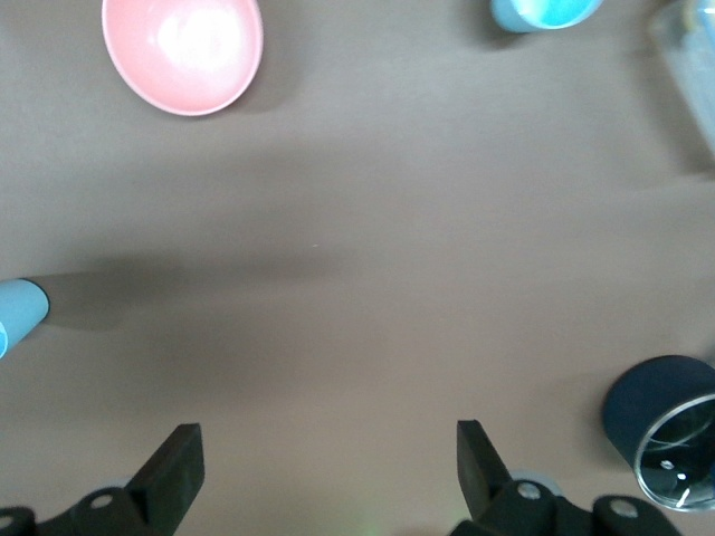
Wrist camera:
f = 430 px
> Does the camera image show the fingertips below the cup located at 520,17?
Yes
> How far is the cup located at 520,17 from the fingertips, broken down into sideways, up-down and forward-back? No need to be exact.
Right: 15 centimeters, up: 25 centimeters, forward: 23 centimeters
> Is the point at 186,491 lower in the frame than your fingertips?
Yes
